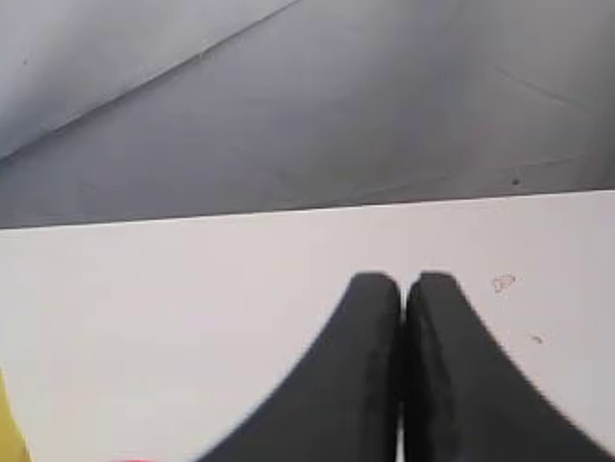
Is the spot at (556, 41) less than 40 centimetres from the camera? no
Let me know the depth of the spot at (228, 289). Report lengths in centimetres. 61.5
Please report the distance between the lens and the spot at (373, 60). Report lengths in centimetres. 76.5
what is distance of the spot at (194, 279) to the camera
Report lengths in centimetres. 63.4
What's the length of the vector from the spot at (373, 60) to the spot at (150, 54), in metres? 0.189
